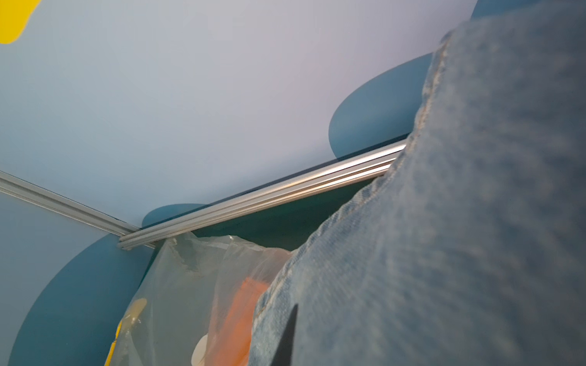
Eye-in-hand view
(1) What is the depth value of the surface at 251,210, in inches?
Solution: approximately 23.3 inches
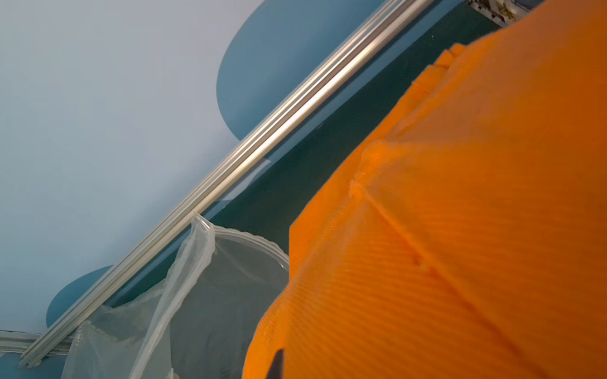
(2) What is the depth value of the surface at 182,175, in inches?
Solution: approximately 21.5 inches
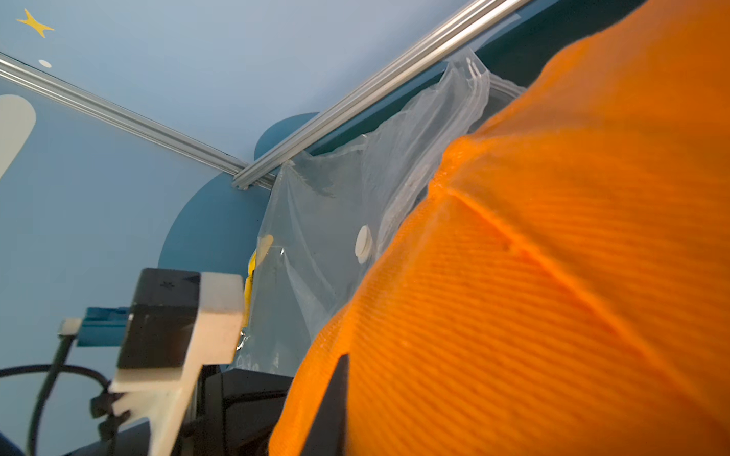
(3) What is the depth value of the surface at 715,339, in inches?
Solution: approximately 1.9 inches
